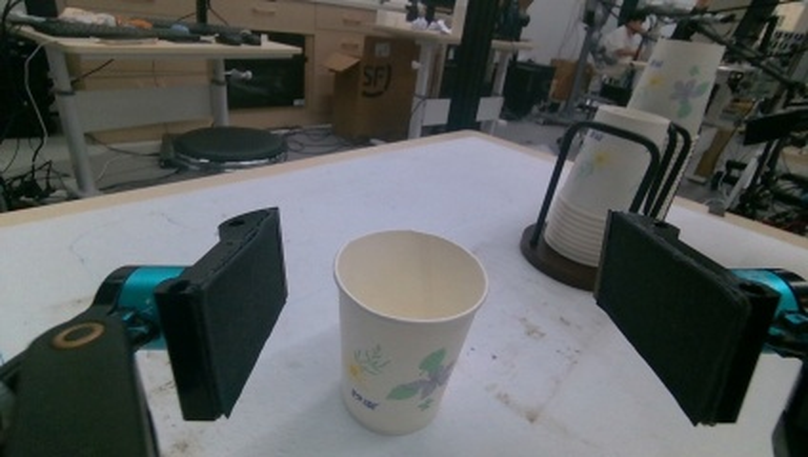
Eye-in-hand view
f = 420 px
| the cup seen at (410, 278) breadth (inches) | 2.2 |
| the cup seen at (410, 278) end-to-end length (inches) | 3.9 |
